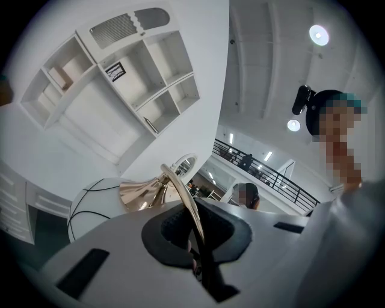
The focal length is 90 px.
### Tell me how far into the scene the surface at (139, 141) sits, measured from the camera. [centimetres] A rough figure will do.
84 centimetres

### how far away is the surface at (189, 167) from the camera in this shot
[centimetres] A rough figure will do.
201 centimetres

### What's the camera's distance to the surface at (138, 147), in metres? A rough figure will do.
0.79 metres

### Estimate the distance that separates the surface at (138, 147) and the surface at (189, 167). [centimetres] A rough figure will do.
135 centimetres

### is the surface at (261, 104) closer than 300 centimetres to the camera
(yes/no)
No

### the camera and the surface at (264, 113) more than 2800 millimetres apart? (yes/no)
Yes

